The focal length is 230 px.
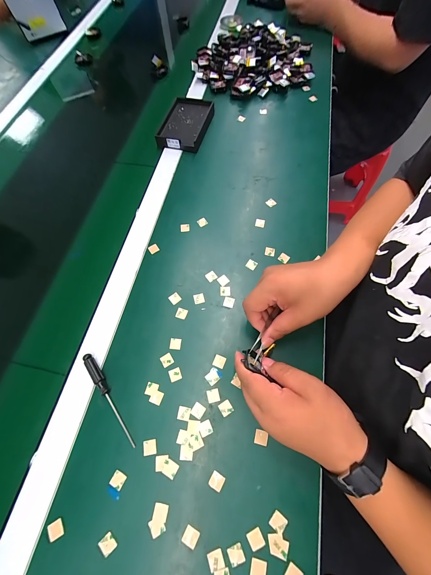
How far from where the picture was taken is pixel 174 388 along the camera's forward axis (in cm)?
30.5

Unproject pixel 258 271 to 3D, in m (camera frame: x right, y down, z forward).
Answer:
(0.069, -0.026, 0.368)

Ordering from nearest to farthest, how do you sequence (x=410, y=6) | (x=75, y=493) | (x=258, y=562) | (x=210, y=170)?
1. (x=258, y=562)
2. (x=75, y=493)
3. (x=210, y=170)
4. (x=410, y=6)

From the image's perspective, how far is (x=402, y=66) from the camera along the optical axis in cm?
60.8

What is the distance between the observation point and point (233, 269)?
1.213ft

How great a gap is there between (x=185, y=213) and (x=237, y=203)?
0.098 m

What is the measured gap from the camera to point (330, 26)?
2.171 ft

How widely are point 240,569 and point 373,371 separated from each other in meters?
0.250

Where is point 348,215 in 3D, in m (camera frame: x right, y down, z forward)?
(0.698, -0.379, 1.198)

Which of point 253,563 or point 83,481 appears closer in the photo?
point 253,563

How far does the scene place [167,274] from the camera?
0.371 m

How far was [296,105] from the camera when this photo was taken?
53.0 cm

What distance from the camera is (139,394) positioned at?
0.993 feet

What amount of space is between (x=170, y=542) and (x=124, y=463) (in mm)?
92

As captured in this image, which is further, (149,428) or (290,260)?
(290,260)

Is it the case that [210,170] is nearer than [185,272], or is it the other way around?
[185,272]

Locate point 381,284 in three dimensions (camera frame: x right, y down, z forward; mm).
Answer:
(185, -3, 254)

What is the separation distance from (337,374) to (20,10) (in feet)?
3.892

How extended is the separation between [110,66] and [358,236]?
1.464m

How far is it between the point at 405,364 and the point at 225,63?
71.1 centimetres

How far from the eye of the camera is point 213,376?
31.0 centimetres

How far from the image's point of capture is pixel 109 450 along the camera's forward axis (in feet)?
0.919

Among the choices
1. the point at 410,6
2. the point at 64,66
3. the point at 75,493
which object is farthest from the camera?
the point at 64,66
